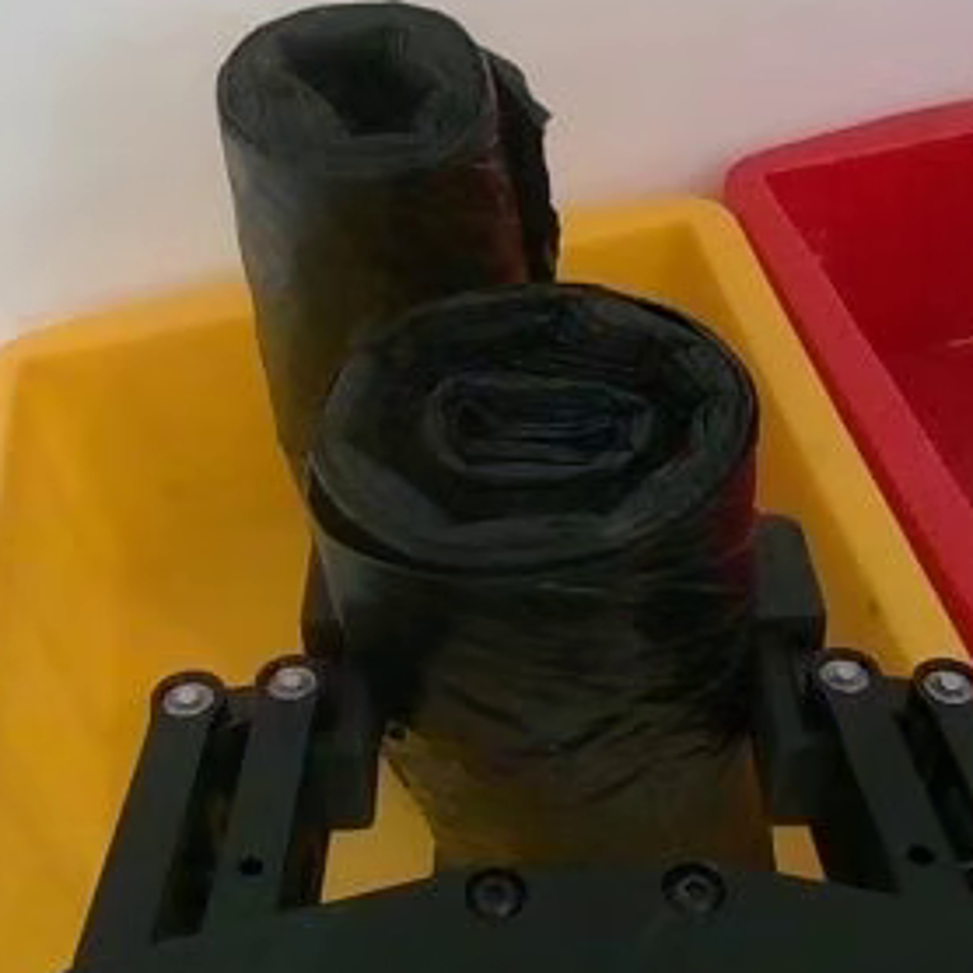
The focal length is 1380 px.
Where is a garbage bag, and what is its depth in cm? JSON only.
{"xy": [386, 138], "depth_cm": 20.0}
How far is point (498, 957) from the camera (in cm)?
10.9
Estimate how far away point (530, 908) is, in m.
0.11
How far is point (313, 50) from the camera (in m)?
0.21
